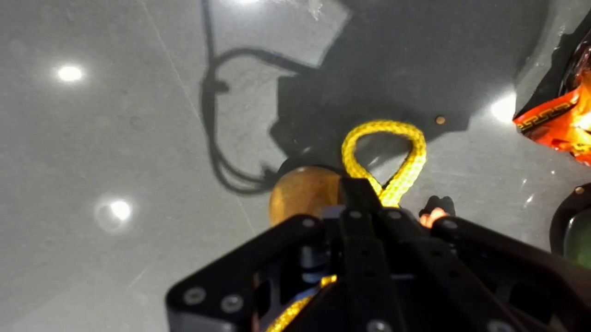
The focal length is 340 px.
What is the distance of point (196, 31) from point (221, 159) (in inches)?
3.94

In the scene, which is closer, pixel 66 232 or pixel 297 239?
pixel 297 239

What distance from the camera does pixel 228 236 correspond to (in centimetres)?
30.2

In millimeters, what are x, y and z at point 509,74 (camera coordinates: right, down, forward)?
(144, -62, 229)

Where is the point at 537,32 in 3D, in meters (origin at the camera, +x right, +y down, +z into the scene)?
(0.156, -0.087, 0.220)

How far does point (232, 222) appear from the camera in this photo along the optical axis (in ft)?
0.973

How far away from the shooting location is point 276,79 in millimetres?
253

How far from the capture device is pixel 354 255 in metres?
0.096

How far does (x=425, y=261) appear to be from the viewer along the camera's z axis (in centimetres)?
9.4

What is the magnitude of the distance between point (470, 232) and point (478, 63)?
16.0 cm

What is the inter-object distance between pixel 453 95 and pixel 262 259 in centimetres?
19.8

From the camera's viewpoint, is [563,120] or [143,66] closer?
[563,120]

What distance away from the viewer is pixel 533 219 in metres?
0.253

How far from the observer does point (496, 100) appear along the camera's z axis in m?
0.234

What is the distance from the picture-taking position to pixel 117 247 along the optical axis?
12.76 inches

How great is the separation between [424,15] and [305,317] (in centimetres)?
21.5

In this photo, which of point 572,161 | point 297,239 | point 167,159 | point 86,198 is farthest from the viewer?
point 86,198

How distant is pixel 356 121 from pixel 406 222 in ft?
0.459

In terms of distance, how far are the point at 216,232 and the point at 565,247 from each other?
269 mm

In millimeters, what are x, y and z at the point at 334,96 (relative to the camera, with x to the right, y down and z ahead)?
(28, -52, 250)

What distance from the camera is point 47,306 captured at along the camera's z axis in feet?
1.190

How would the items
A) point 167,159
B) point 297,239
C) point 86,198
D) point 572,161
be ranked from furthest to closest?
1. point 86,198
2. point 167,159
3. point 572,161
4. point 297,239

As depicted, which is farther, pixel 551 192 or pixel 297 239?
pixel 551 192
